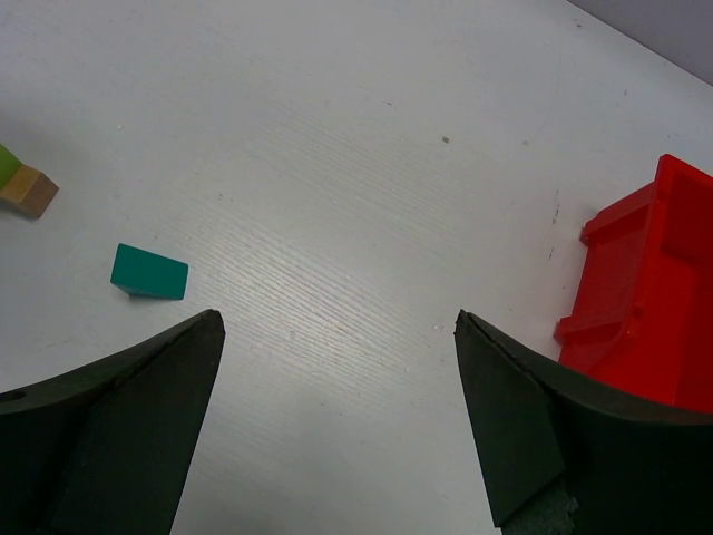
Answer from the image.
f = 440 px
Quick sanity check: is the lime-green block near 11,164 closer than 40 cm to the end effector tips? Return a boolean.
True
Distance from the jaw tips to the tan base block near 28,190 along the approach axis? (in cm) Round it.
13
Please estimate the fingertips' distance from the glossy red bin near 637,333. (in cm) Round it.
21
What forward distance along the gripper's pointing direction separates the fingertips from the teal block near 145,273? (in cm) Round it.
9
